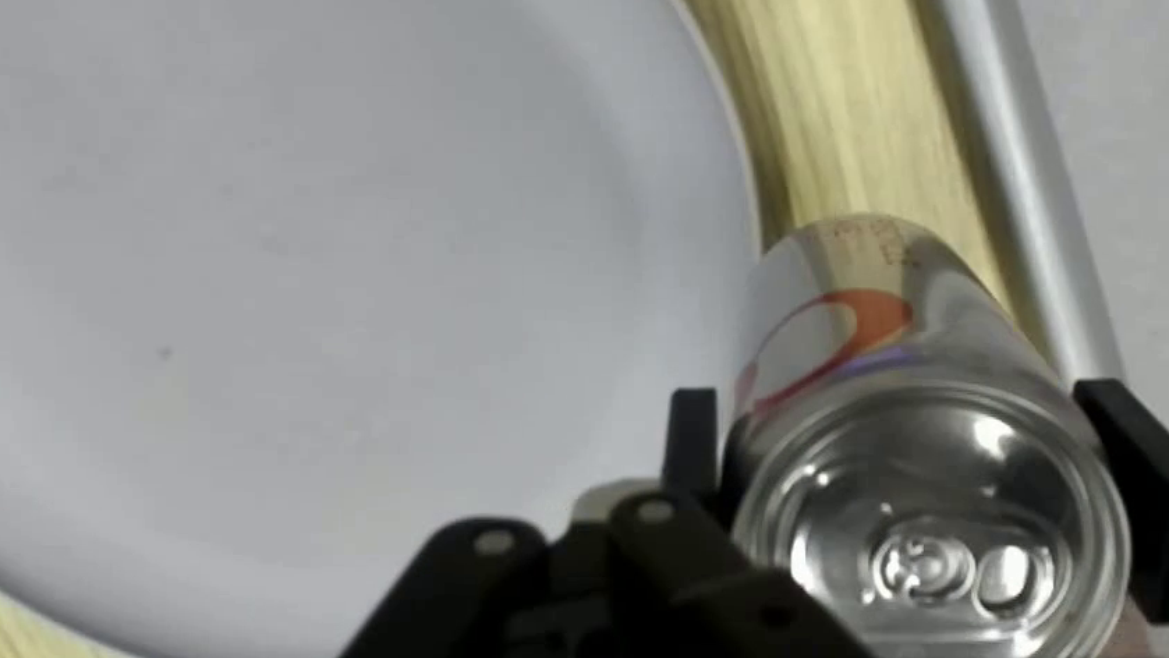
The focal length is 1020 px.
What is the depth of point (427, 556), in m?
0.11
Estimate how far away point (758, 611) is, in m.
0.09
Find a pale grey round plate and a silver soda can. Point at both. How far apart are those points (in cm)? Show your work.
Pale grey round plate: at (283, 205), depth ≈ 27.6 cm
Silver soda can: at (914, 463), depth ≈ 13.9 cm
Gap across the image ≈ 15.3 cm
Depth gap = 27.6 - 13.9 = 13.7 cm
Distance = √(gap across the image² + depth gap²) = √(15.3² + 13.7²) = 20.5 cm
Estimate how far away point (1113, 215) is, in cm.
28.2
